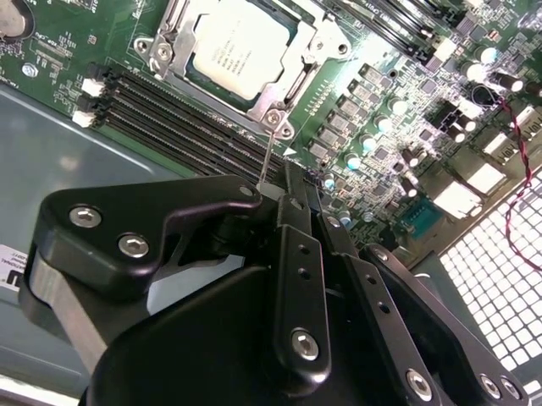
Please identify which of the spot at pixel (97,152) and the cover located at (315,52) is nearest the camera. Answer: cover located at (315,52)
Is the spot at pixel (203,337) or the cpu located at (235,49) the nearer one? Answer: spot at pixel (203,337)
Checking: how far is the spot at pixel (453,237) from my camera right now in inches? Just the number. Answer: 8.0
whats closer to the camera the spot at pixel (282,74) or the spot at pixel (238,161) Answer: spot at pixel (282,74)
